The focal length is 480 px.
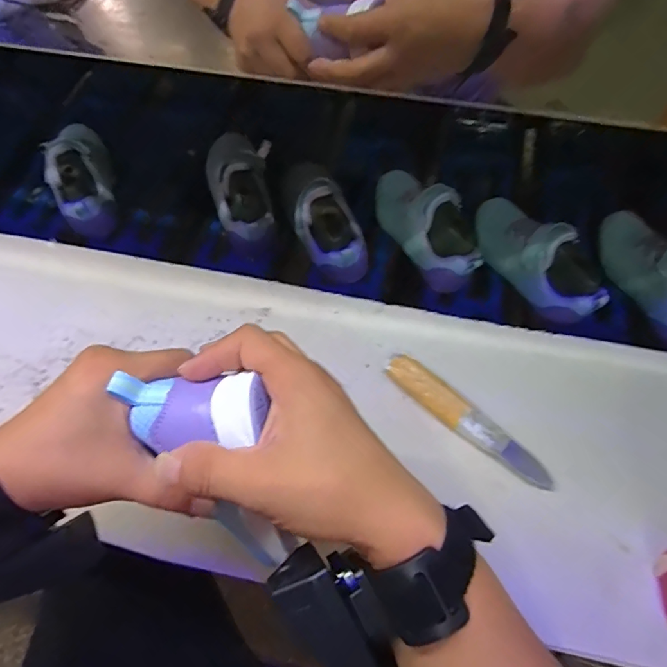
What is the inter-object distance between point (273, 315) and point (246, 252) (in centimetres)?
14.7

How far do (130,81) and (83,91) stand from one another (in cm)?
8.2

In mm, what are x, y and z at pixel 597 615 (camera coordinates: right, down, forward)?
(199, 213, 360)

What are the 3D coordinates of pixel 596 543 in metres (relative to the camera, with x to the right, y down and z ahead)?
(0.206, 0.165, 0.374)

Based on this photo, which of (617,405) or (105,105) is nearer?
(617,405)

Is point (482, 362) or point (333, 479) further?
point (482, 362)

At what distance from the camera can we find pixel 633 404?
0.41 m

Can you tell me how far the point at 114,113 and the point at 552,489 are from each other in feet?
2.89

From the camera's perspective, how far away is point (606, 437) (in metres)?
0.41

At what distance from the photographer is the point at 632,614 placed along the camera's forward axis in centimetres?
35.6

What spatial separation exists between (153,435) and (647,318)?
0.55m

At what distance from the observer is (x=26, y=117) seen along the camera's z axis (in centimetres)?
82.8

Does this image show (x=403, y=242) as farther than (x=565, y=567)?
Yes

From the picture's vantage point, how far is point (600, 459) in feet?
1.31

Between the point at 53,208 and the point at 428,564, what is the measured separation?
66.5 centimetres

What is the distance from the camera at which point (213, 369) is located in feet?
0.86

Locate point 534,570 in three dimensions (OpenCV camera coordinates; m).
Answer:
(0.159, 0.188, 0.378)

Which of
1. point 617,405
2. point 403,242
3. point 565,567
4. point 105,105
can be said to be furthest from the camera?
point 105,105

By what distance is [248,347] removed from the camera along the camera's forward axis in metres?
0.25

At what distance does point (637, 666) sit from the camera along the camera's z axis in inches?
14.02

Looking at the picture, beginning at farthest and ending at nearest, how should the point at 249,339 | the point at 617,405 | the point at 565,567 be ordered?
the point at 617,405 > the point at 565,567 > the point at 249,339

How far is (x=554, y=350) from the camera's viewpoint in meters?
0.45

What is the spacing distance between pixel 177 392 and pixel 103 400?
1.58 inches
